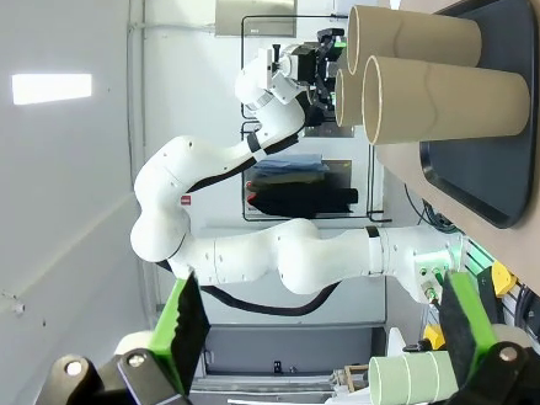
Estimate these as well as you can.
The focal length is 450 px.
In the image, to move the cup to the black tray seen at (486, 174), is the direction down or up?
Down
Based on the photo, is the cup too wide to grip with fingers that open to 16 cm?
Nope
